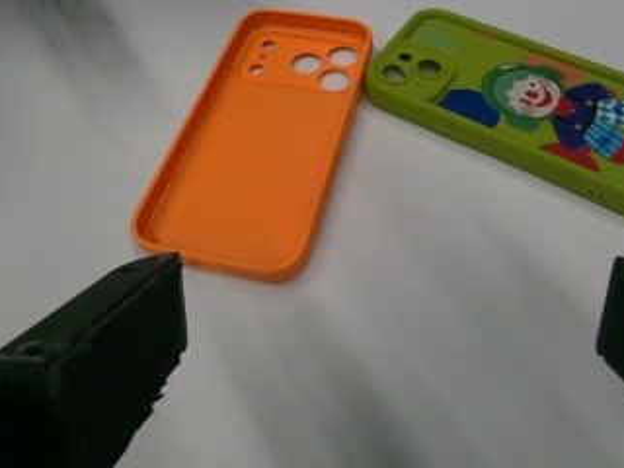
how far is it the spot at pixel <582, 219> to the spot at pixel <504, 234>
[millimetres] Answer in JSON.
Answer: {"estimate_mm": 36}
How far is the spot at pixel <392, 149> from where the picture was taken? [millimetres] Answer in JSON.
Answer: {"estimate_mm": 201}
Looking at this photo, what's the depth of the spot at pixel <582, 219>? [millimetres] Answer in JSON.
Answer: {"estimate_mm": 173}
